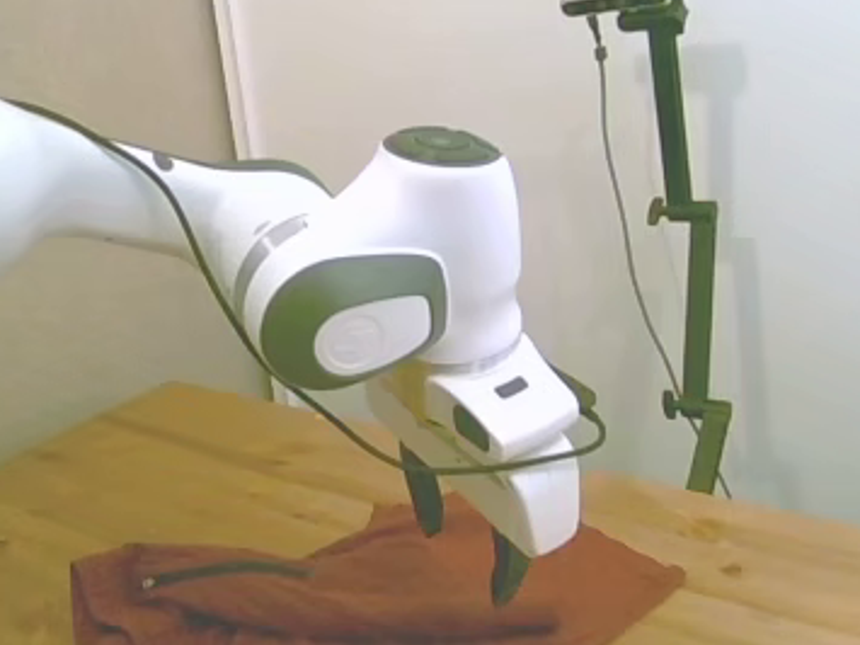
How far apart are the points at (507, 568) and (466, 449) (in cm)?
9.5
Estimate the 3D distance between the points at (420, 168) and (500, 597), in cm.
33.1
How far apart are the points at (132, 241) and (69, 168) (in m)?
0.080
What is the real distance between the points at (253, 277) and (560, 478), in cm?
22.2
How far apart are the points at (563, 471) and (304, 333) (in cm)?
18.9
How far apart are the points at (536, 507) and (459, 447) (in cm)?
7.8
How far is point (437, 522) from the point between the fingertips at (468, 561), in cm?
4.1
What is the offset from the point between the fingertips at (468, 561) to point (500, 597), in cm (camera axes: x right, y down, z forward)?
1.4, 1.1, -4.9
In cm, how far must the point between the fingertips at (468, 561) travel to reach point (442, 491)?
5.5
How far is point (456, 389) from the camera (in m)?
0.575
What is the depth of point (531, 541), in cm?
58.4
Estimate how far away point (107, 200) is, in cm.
55.4
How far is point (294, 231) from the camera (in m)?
0.534
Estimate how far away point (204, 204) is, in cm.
59.2
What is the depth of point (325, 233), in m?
0.521
